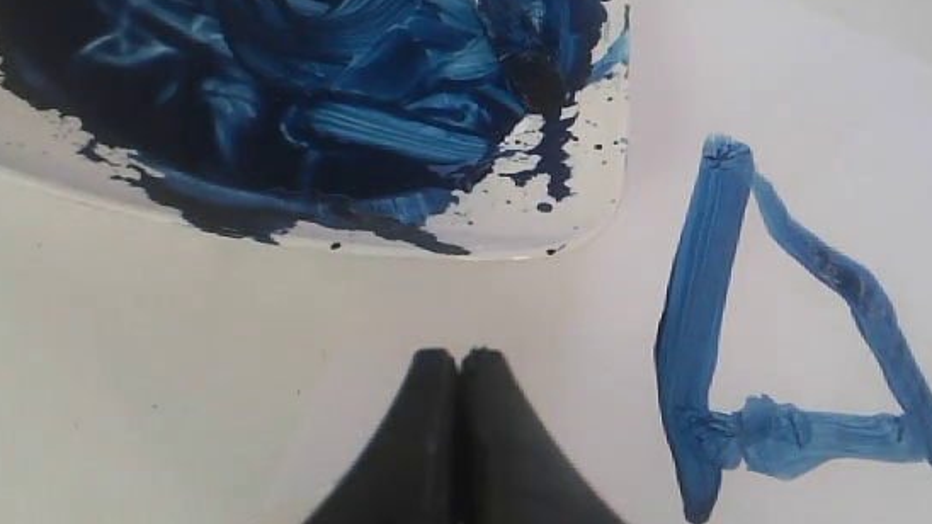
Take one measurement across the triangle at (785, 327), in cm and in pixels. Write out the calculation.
True size ≈ 12.2 cm
Opposite edges: (746, 145), (816, 467)
Apparent size = sqrt((816 - 746)^2 + (467 - 145)^2) = 330 px
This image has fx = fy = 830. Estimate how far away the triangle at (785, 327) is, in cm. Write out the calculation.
Depth = focal length * true size / apparent size = 830 * 12.2 / 330 = 30.7 cm
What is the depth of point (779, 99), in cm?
35.0
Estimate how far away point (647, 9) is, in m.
0.355
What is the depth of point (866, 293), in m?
0.316
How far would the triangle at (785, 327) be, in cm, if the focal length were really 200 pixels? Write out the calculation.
Depth = focal length * true size / apparent size = 200 * 12.2 / 330 = 7.4 cm
